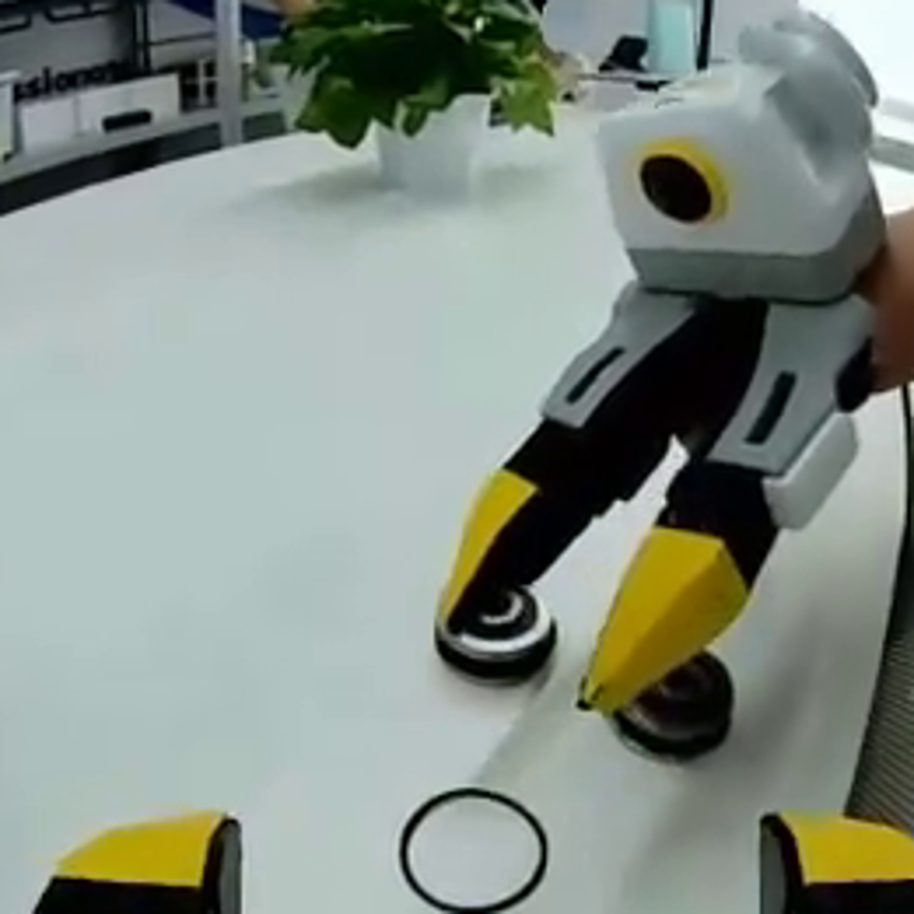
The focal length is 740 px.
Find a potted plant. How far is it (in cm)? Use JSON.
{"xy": [411, 61], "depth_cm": 75.9}
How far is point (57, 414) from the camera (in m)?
0.398
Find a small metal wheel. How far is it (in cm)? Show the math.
Position in the image: (502, 639)
Opposite edges: (454, 666), (551, 618)
Apparent span = √((551 - 454)² + (666 - 618)²) = 108 px
Actual span ≈ 3.9 cm
Distance from the camera = focal length · actual span / apparent span = 740 · 3.9 / 108 = 26.7 cm
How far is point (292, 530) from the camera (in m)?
0.324
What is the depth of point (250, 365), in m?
0.458
